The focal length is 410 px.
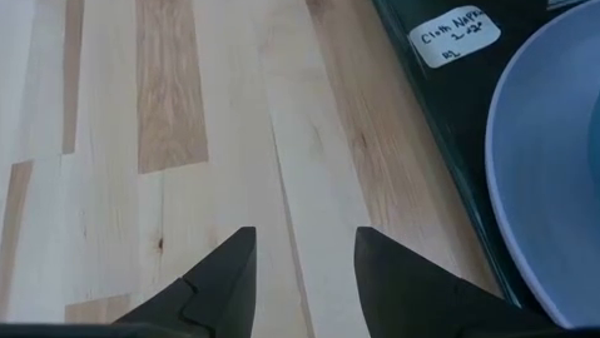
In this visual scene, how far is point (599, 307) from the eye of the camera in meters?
0.185

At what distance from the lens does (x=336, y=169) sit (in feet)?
0.804

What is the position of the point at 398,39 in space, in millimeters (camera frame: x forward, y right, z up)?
(278, 67, 88)

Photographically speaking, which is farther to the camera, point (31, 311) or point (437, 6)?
point (437, 6)

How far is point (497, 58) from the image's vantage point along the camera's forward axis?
26.5 centimetres

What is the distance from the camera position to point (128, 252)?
0.734 feet

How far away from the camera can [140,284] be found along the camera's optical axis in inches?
8.43

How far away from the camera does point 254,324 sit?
7.96 inches

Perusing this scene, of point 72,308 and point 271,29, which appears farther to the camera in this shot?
point 271,29

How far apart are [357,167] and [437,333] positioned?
0.183 meters

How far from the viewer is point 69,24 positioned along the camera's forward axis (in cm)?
32.5

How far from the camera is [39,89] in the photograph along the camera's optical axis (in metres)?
0.289

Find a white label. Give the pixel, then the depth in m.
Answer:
(450, 36), 0.275 m

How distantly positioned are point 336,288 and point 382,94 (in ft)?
0.436

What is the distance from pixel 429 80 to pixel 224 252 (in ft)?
0.694

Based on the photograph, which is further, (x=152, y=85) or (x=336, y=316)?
(x=152, y=85)

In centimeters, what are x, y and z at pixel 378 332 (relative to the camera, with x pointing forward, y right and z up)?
(8.8, 1.7, -3.6)

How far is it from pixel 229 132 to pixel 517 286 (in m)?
0.182
